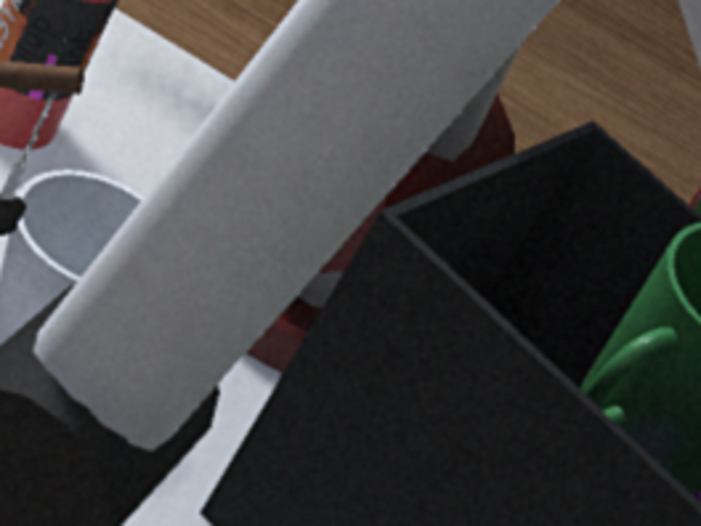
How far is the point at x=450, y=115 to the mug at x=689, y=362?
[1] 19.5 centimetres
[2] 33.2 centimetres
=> [2]
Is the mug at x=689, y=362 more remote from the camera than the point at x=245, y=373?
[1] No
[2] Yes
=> [1]
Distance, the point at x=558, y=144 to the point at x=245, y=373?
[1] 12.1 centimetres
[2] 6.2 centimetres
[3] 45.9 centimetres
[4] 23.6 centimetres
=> [4]
